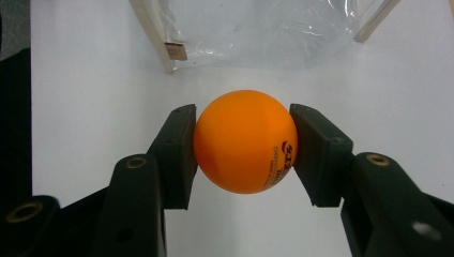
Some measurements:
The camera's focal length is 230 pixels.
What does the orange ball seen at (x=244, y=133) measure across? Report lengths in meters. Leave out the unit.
0.041
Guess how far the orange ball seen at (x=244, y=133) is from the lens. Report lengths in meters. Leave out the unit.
0.085
